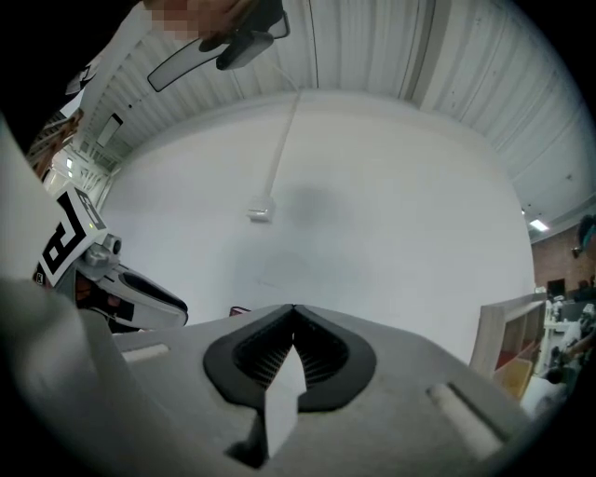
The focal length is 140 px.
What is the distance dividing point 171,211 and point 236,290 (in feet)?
1.995

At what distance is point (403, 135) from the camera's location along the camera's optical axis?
572mm

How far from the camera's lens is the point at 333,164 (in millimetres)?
556

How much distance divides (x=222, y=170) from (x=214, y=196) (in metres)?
0.158

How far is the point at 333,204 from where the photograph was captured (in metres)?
0.498

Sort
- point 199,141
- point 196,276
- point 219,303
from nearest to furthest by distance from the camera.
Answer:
point 219,303 → point 196,276 → point 199,141

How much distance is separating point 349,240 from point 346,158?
375mm

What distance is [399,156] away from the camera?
53.0cm

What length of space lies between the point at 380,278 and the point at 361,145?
0.594 m

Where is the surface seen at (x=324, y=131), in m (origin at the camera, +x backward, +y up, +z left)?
(-0.635, 0.546, -0.149)

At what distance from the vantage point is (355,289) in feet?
1.317

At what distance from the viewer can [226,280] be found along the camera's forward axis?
1.532 ft

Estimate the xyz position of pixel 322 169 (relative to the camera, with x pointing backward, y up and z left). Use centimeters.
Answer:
(-55.5, 28.1, -11.2)

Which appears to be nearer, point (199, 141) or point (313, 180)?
point (313, 180)

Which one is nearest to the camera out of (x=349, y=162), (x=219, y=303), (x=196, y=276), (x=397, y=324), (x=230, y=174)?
(x=397, y=324)

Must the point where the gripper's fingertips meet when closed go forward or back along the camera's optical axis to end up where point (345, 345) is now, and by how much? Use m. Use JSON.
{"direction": "back", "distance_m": 0.056}

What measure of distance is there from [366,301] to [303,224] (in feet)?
1.066

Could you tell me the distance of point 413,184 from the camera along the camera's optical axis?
1.564 feet

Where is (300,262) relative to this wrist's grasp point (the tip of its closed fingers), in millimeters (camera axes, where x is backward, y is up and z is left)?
(-346, -33, -21)

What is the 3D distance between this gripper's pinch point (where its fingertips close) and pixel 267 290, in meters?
0.365

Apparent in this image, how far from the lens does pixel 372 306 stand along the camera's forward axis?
14.78 inches

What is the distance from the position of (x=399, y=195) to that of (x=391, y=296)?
0.381 m

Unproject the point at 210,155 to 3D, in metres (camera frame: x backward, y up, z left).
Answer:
(-0.718, 0.494, 0.521)

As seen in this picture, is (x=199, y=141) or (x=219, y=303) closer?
(x=219, y=303)

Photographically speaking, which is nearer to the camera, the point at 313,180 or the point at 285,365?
the point at 285,365

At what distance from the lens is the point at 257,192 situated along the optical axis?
0.565 metres

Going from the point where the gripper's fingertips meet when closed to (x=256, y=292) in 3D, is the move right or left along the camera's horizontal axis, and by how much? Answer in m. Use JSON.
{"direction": "left", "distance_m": 0.125}
